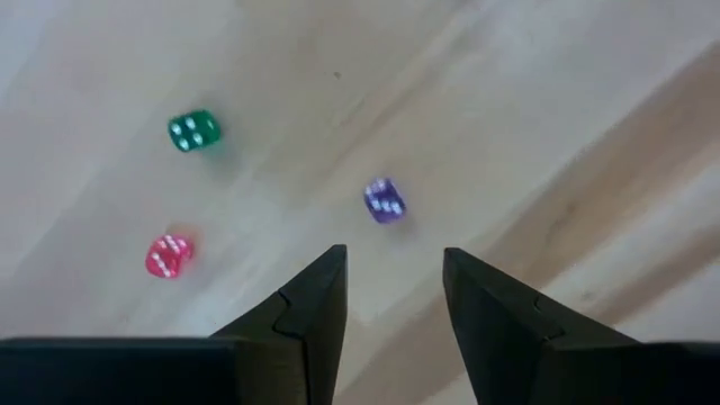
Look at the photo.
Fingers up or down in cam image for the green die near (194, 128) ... up
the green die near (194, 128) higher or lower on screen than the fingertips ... higher
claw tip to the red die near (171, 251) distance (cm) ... 10.2
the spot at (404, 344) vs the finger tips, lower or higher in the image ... lower
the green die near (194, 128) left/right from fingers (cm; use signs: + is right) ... -7.4
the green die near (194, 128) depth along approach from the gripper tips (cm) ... 4.1
